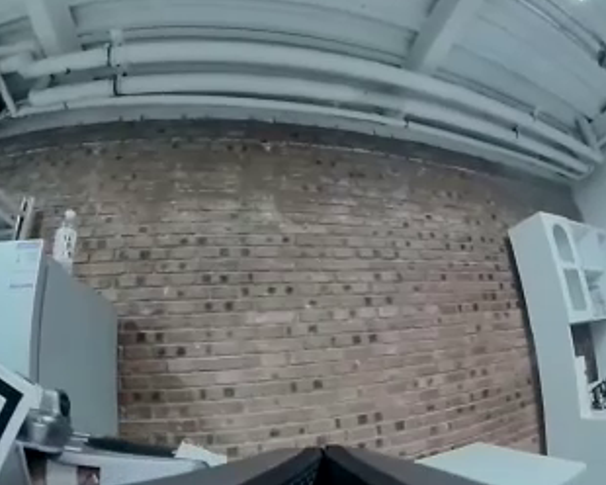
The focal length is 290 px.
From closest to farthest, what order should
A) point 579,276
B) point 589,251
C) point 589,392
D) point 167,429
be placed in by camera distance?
point 167,429
point 589,392
point 579,276
point 589,251

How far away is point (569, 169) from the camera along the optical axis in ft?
6.387

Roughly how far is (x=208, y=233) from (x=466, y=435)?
5.053 feet

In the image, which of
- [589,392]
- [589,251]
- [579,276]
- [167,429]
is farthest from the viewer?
[589,251]

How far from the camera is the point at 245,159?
1.510 m

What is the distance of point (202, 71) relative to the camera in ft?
4.461

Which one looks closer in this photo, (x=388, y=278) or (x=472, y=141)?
(x=388, y=278)

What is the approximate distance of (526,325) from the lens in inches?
55.96

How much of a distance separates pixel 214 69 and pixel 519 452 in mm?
2192

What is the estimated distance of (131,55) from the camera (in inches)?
44.79

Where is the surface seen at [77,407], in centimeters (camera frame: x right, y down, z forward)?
(-61.7, 40.8, 60.4)

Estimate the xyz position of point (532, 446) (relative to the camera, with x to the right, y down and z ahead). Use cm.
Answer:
(127.7, 107.3, 109.6)

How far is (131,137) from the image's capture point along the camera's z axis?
146.0cm

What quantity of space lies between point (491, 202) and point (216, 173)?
1.693 metres

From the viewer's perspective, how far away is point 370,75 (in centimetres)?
135.4

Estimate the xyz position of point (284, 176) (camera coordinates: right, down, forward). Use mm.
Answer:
(-94, -331, 1503)

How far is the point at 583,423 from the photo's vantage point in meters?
0.903

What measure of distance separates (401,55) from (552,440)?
7.831 feet

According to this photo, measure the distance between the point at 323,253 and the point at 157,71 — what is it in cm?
119.9

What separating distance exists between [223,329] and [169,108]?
1219 mm

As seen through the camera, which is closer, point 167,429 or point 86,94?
point 167,429

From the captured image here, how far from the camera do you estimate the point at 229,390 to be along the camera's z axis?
1030mm

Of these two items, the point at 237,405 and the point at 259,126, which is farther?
the point at 259,126
